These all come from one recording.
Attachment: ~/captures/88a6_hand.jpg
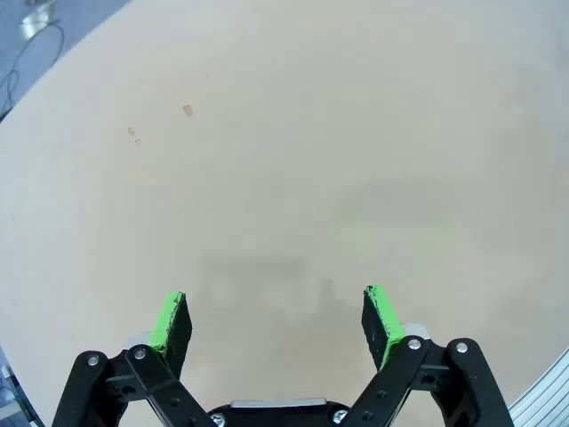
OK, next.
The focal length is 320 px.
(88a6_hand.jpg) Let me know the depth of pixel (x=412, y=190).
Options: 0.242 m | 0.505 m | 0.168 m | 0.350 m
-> 0.242 m
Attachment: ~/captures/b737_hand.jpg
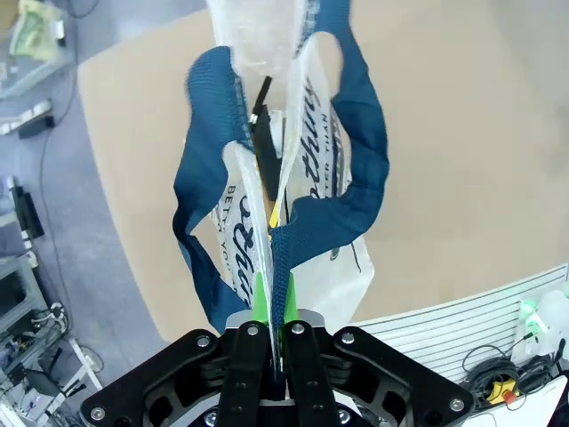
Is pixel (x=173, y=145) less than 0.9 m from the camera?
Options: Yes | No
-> Yes
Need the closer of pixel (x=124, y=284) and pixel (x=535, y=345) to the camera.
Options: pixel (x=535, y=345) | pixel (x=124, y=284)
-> pixel (x=535, y=345)
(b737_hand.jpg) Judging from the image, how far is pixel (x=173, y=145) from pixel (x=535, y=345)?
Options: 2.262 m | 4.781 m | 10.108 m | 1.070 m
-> 1.070 m
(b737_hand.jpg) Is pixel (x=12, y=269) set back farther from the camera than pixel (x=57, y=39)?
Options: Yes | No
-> Yes
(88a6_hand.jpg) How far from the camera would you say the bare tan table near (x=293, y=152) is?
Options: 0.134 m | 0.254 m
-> 0.254 m
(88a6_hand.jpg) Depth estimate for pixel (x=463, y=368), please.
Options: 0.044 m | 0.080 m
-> 0.080 m
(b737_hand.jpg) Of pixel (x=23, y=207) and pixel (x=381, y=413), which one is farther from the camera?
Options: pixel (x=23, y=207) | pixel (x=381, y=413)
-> pixel (x=23, y=207)
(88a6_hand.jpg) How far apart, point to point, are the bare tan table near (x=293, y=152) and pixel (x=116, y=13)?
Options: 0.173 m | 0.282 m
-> 0.282 m
